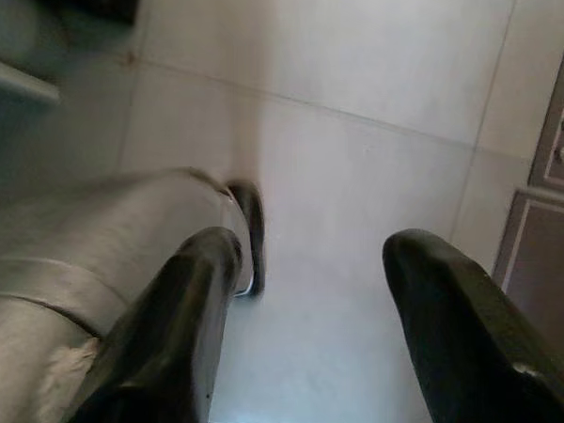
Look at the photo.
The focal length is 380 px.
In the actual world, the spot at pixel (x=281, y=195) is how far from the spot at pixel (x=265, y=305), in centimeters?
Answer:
19.6
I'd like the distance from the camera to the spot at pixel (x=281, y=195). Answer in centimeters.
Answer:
63.4
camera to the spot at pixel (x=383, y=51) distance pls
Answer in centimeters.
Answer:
60.9
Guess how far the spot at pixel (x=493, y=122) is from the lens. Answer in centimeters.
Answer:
63.8
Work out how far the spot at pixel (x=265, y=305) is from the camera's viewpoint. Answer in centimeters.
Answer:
66.7
